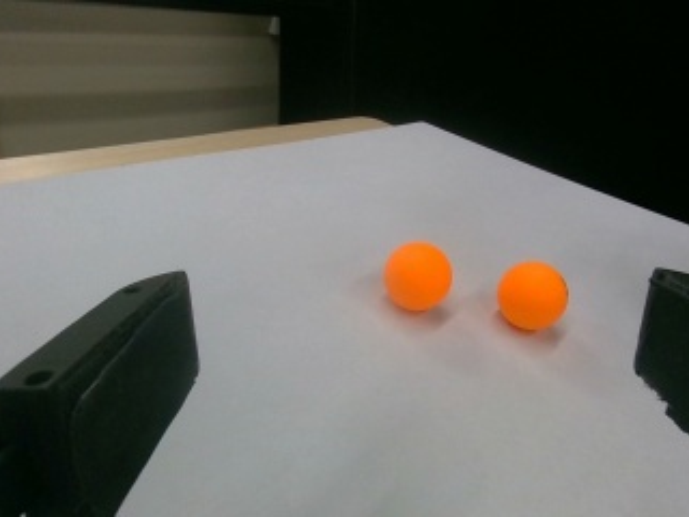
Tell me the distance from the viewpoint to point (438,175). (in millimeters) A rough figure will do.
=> Roughly 471 mm
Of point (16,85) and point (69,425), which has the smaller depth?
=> Point (69,425)
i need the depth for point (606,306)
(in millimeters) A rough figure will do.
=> Roughly 307 mm
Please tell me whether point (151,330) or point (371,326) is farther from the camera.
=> Point (371,326)
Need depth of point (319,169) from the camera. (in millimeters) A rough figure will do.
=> Roughly 442 mm
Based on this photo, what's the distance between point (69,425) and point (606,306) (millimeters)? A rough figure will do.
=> Roughly 327 mm
